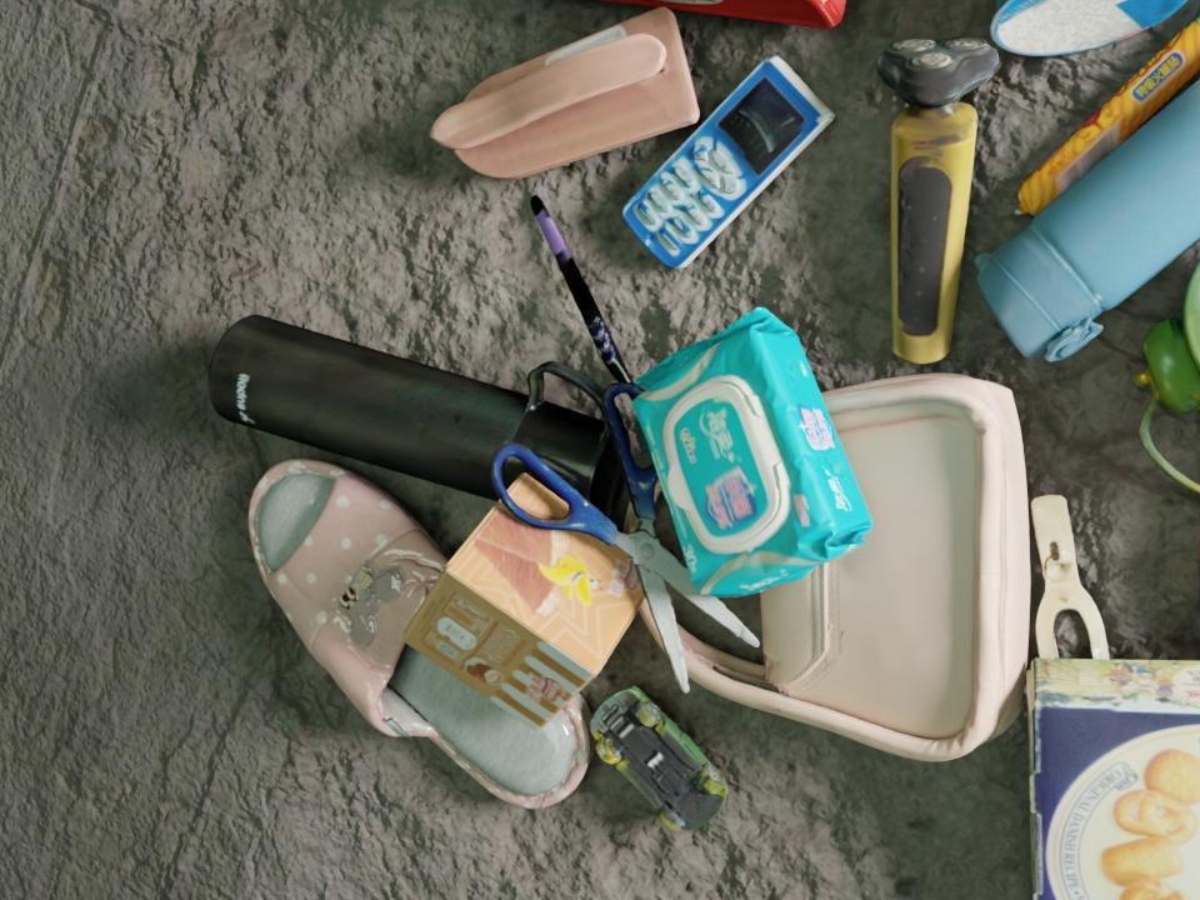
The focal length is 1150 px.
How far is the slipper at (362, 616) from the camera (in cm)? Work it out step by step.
Edge pixels: (260, 479), (560, 801)
True span parallel to the image plane: about 26.6 cm
Span in pixels = sqrt((560 - 260)^2 + (801 - 479)^2) = 440 px
Distance = focal length * true span / span in pixels = 1150 * 26.6 / 440 = 69.5 cm
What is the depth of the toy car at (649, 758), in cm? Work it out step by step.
Edge pixels: (602, 703), (713, 816)
True span parallel to the image plane: about 9.3 cm
Span in pixels = sqrt((713 - 602)^2 + (816 - 703)^2) = 158 px
Distance = focal length * true span / span in pixels = 1150 * 9.3 / 158 = 67.7 cm
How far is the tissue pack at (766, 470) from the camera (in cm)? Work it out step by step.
Edge pixels: (700, 340), (796, 580)
True span parallel to the image plane: about 13.0 cm
Span in pixels = sqrt((796 - 700)^2 + (580 - 340)^2) = 258 px
Distance = focal length * true span / span in pixels = 1150 * 13.0 / 258 = 57.9 cm
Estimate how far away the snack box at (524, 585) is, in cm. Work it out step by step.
Edge pixels: (563, 499), (446, 671)
True span parallel to the image plane: about 11.4 cm
Span in pixels = sqrt((563 - 446)^2 + (671 - 499)^2) = 208 px
Distance = focal length * true span / span in pixels = 1150 * 11.4 / 208 = 63.0 cm
